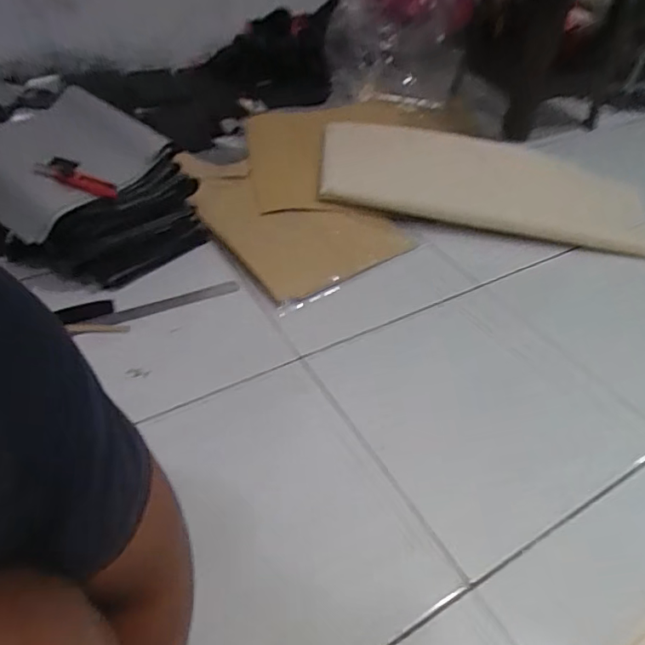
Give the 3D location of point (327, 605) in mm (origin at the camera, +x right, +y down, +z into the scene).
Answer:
(5, 313, 562)

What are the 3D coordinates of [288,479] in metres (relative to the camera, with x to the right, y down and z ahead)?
(-0.045, 0.209, 0.675)

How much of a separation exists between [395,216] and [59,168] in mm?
620

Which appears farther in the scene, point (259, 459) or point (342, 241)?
point (342, 241)

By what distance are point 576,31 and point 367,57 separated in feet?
2.253

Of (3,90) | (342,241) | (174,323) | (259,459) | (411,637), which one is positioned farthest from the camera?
(3,90)

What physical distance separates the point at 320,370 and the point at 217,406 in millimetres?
165

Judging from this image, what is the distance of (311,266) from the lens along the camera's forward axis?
1.042 meters

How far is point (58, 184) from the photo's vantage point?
83.7 centimetres

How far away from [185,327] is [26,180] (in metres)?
0.356

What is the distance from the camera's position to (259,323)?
0.879 metres

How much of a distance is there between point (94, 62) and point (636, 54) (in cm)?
167.0

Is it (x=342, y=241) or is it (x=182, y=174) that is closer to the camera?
(x=182, y=174)

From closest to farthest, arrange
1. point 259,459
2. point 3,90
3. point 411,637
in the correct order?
point 411,637
point 259,459
point 3,90

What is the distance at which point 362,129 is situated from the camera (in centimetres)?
116.4

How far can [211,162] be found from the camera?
1.220 meters

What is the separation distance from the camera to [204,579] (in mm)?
573

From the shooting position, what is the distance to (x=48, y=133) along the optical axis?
933 mm

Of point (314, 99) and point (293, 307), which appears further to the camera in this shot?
point (314, 99)

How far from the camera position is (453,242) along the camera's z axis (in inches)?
41.22

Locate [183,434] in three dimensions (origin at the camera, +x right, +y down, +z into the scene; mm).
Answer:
(-193, 155, 704)

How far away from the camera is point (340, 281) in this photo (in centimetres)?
96.2

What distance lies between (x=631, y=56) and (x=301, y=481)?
1.793 m
